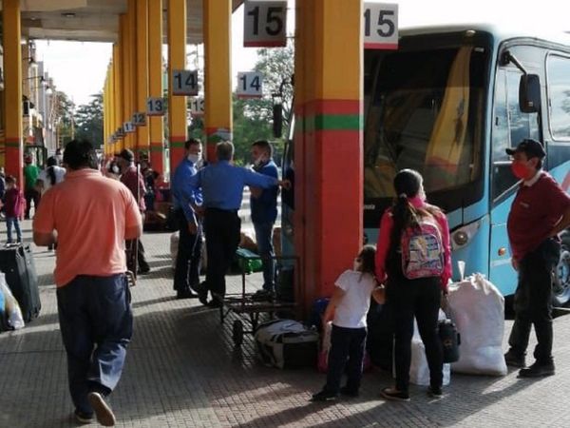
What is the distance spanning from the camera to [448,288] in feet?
24.6

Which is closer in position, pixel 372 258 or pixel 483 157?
pixel 372 258

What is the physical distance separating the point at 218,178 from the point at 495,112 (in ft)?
10.2

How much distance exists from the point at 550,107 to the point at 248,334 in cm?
497

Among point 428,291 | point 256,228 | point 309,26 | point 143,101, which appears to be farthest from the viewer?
point 143,101

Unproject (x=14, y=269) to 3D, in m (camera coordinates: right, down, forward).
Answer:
(-2.91, 0.60, 9.88)

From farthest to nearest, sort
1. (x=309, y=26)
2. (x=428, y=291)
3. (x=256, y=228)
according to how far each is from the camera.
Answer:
(x=256, y=228) → (x=309, y=26) → (x=428, y=291)

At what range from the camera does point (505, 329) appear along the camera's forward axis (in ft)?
32.3

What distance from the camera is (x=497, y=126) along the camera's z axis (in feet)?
32.7

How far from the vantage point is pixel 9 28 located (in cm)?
2983

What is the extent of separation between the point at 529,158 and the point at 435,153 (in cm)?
227

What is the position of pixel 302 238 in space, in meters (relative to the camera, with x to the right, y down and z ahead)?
(0.17, 0.24, 9.09)

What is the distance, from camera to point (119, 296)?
20.4 feet

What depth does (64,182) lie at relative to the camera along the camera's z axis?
6191 millimetres

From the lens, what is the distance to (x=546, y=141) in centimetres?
1113

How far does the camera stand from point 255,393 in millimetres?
7180

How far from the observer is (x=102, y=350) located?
20.3ft

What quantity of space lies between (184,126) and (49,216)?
20274mm

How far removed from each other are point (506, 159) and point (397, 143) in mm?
1231

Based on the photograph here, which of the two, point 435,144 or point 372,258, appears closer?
point 372,258

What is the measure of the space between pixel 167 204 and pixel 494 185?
48.9ft

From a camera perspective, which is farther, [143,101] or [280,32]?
[143,101]

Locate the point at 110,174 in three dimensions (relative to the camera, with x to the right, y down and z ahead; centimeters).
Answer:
(-227, -51, 1195)
